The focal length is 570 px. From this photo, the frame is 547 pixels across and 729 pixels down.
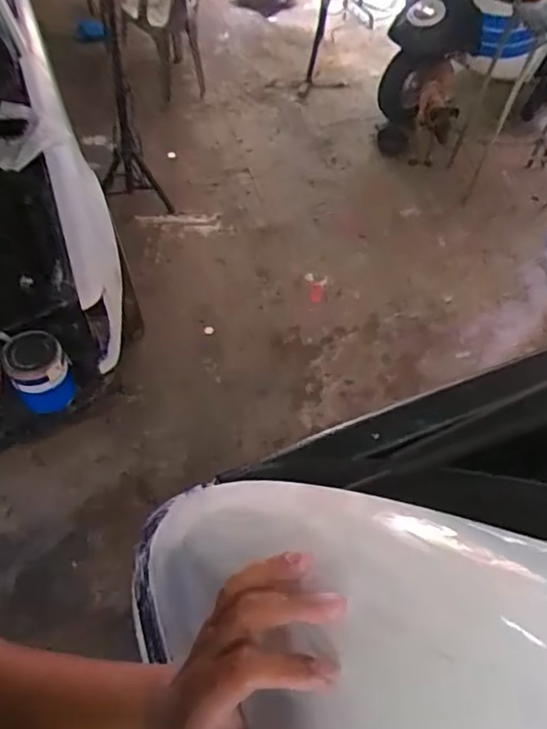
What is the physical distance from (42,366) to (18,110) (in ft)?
3.412

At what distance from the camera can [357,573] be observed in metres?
0.302

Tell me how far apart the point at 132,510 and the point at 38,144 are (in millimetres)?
1363

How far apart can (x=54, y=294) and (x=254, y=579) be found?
1.665m

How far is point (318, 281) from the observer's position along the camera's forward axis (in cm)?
282.1

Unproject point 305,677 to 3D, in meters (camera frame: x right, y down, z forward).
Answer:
(0.016, 0.155, 0.282)

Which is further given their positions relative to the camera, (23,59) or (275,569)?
(23,59)

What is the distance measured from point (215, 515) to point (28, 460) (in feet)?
6.451

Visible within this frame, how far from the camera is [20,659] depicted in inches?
16.85

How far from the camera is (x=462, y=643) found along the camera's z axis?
0.774 feet

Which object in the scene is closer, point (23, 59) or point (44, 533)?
point (44, 533)

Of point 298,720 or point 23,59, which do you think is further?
point 23,59

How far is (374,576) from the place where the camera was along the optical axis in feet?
0.961

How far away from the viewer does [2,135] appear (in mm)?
2081

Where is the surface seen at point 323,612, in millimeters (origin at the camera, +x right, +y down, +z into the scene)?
(26, 126, 291)

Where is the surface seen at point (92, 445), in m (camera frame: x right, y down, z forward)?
(-0.702, 0.316, 2.241)

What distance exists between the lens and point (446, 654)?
0.241 meters

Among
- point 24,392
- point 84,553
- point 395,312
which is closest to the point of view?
point 24,392

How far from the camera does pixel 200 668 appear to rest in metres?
0.321

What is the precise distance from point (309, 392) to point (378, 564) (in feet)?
6.820

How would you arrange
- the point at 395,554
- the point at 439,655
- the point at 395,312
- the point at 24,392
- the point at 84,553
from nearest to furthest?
the point at 439,655, the point at 395,554, the point at 24,392, the point at 84,553, the point at 395,312

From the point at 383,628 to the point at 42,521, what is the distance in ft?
6.720

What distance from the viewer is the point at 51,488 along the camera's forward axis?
7.215 feet
